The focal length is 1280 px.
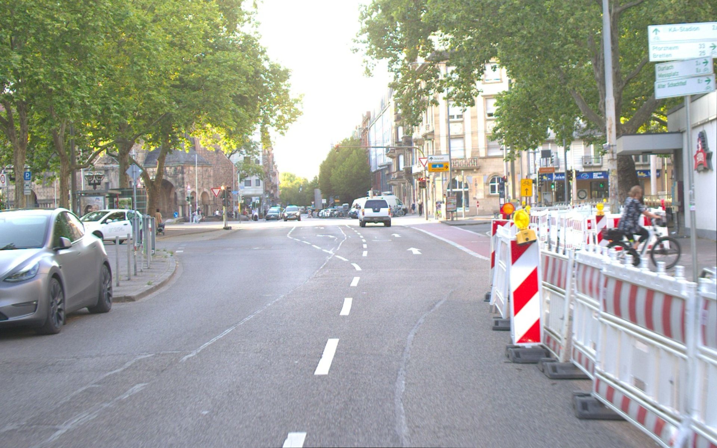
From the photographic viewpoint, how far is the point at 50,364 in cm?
1309

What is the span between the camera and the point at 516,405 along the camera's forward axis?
32.7 ft

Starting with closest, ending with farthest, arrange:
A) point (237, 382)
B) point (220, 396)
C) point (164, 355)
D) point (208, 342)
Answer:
point (220, 396) → point (237, 382) → point (164, 355) → point (208, 342)

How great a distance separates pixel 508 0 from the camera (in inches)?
1629

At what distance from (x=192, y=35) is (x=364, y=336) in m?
65.5

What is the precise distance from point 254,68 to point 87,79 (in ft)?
47.6

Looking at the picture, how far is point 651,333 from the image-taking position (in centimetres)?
810

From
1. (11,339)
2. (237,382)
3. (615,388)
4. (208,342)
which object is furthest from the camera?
(11,339)

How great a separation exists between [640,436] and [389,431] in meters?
1.70

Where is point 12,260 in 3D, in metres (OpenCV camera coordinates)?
(-4.30, 0.50, 16.01)

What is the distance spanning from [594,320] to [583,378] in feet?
1.90

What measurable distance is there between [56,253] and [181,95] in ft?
175

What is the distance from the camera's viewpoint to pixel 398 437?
8545 millimetres

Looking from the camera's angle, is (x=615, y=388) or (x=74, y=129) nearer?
(x=615, y=388)

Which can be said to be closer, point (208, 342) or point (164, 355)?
point (164, 355)

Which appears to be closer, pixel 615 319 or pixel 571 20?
pixel 615 319

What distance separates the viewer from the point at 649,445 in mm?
8218

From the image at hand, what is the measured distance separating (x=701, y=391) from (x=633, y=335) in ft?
4.59

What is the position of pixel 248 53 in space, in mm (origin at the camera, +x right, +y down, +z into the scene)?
(-6633, -10215, 79027)

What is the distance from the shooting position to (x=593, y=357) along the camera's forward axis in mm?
10698

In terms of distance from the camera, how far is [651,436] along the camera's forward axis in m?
7.85

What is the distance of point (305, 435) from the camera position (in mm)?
8605

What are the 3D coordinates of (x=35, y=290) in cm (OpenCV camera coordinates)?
(-384, 84, 1533)
